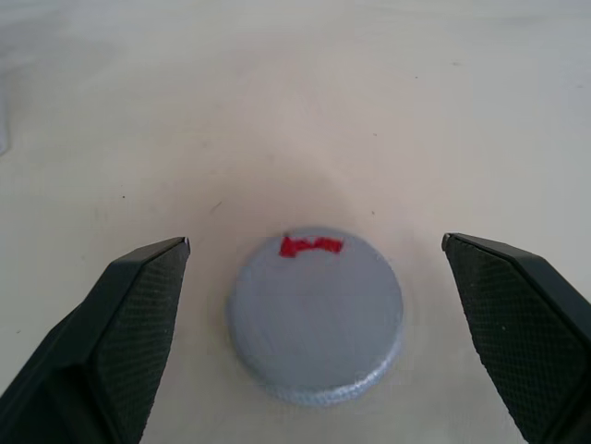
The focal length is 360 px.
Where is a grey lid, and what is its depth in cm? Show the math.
Position in the image: (315, 316)
Endpoints: (227, 316), (402, 316)
Size in pixels = 402 − 227 = 175 px
Actual size ≈ 4.6 cm
Distance from the camera = focal length × actual size ÷ size in pixels = 360 × 4.6 ÷ 175 = 9.5 cm
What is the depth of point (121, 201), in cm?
15.2
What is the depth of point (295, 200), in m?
0.142
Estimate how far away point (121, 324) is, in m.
0.061
